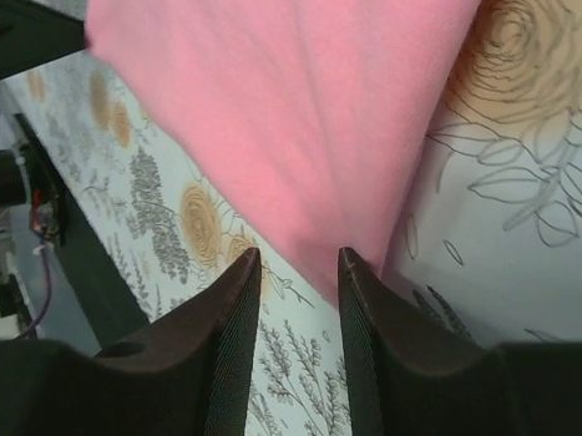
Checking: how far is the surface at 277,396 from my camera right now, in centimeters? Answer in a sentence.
In this image, the depth of the surface at 277,396 is roughly 21.1 cm.
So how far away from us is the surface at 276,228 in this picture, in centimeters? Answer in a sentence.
The z-distance from the camera to the surface at 276,228 is 17.0 cm.
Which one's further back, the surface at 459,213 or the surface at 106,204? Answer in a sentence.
Comparing how far the surface at 459,213 and the surface at 106,204 are from the camera, the farther is the surface at 106,204.
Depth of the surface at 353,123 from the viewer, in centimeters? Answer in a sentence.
As far as I can tell, the surface at 353,123 is 12.4 cm from the camera.
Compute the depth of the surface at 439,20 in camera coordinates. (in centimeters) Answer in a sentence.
The range from the camera to the surface at 439,20 is 9.9 cm.
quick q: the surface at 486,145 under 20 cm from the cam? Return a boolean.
True
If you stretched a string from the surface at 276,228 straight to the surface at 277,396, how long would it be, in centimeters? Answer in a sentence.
The distance from the surface at 276,228 to the surface at 277,396 is 8.3 cm.
